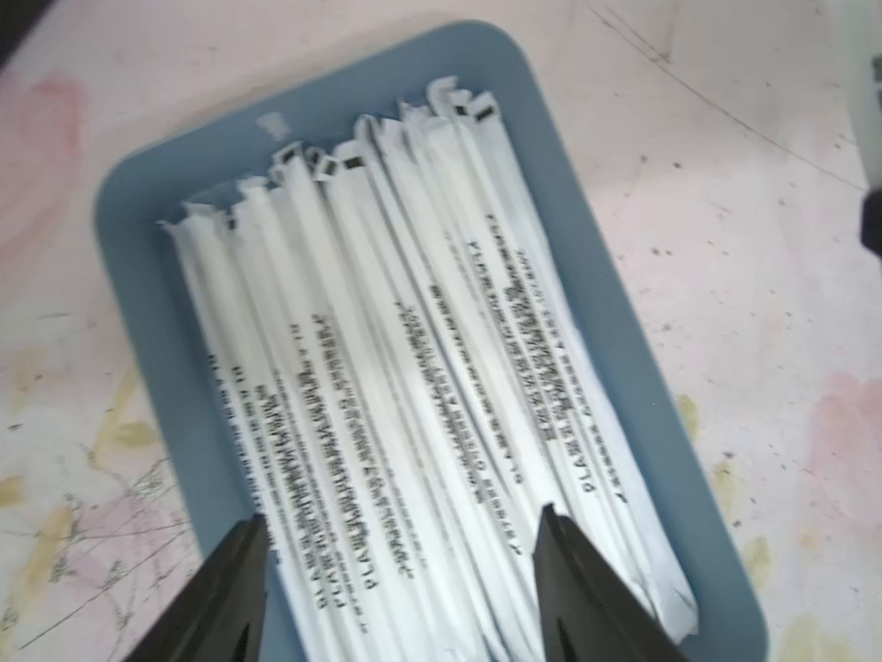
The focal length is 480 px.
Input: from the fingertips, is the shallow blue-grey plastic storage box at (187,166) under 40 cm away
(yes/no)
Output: yes
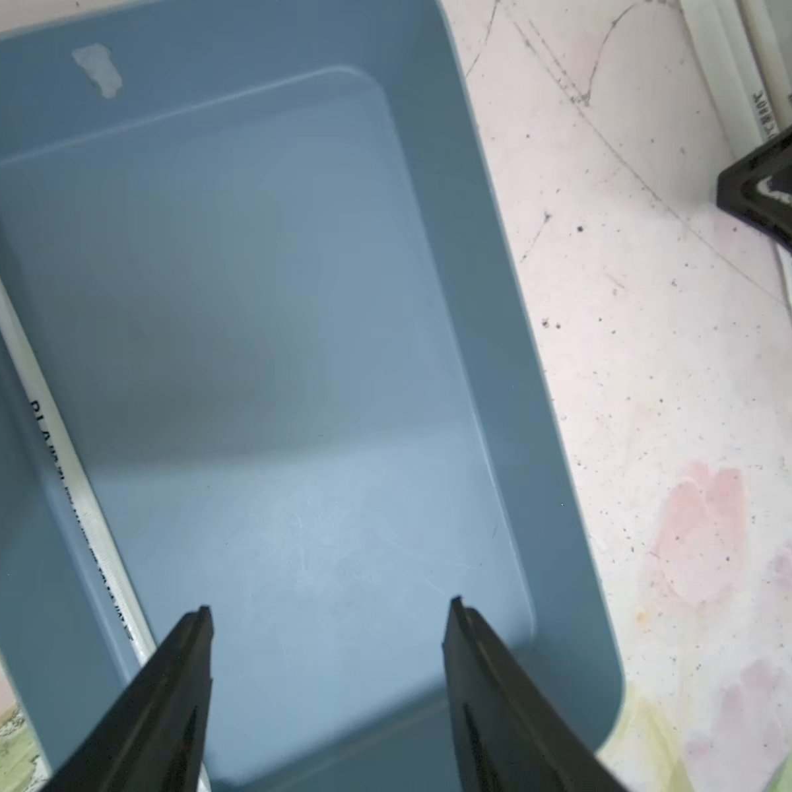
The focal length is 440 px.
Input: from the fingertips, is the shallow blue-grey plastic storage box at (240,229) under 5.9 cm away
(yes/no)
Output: no
